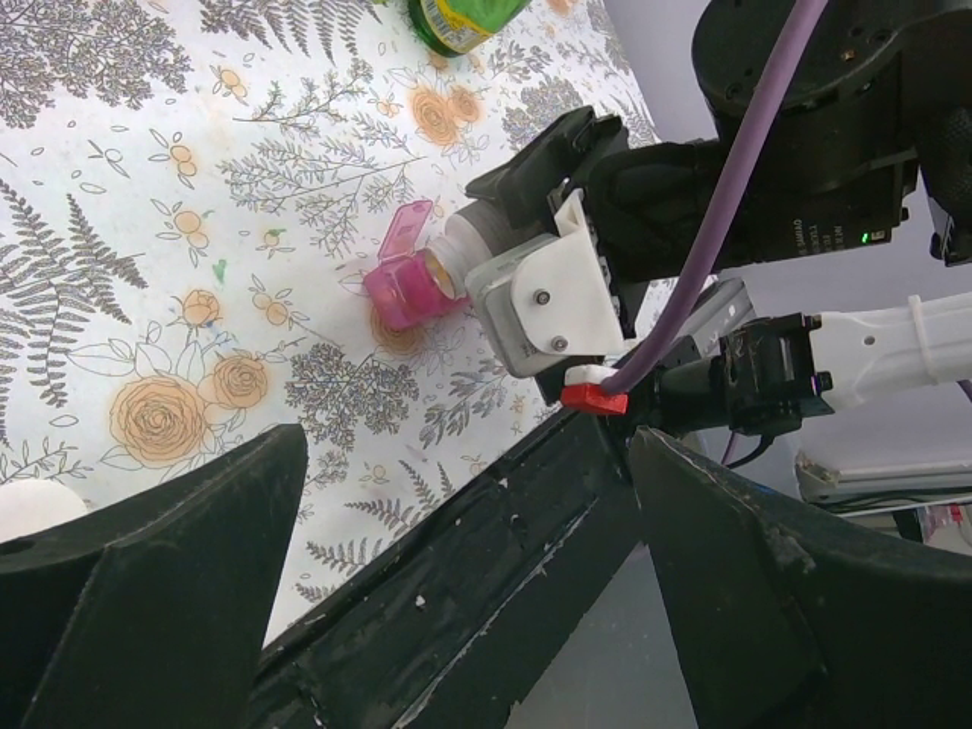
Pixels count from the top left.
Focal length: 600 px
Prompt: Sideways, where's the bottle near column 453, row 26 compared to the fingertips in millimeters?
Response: 16 mm to the left

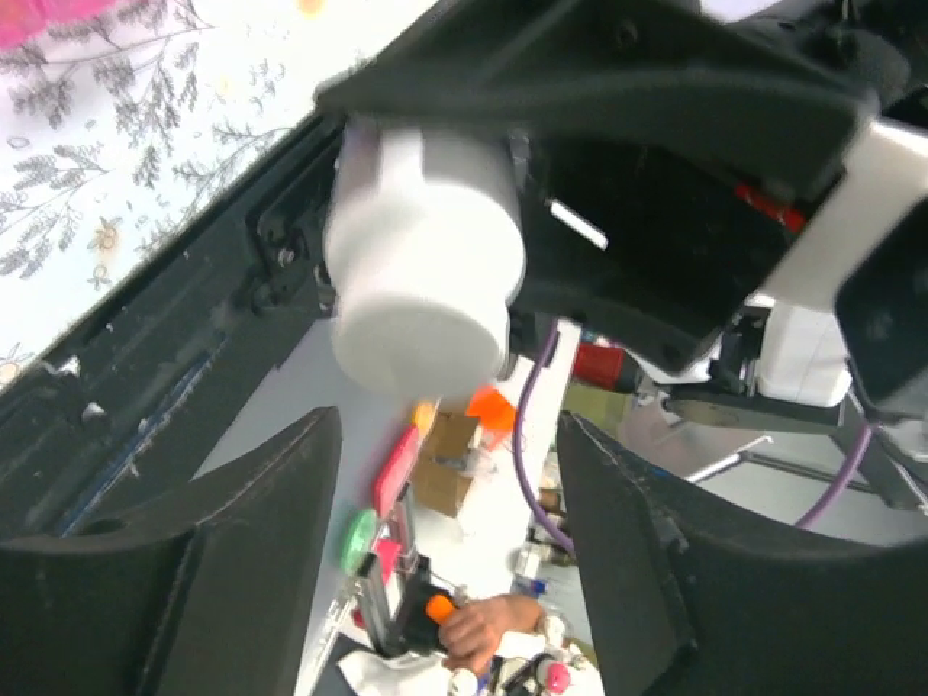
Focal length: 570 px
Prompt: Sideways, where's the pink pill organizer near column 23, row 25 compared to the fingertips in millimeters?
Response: 122 mm to the left

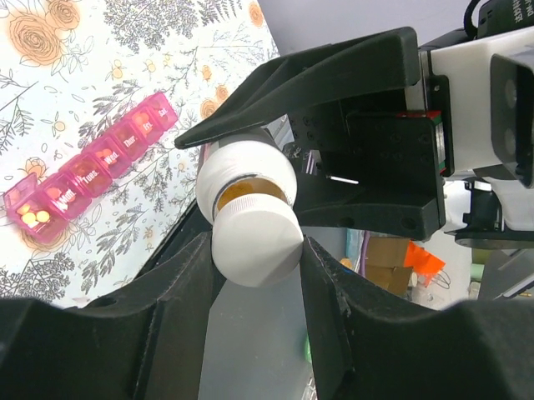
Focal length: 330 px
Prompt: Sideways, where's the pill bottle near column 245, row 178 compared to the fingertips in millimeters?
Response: 5 mm to the left

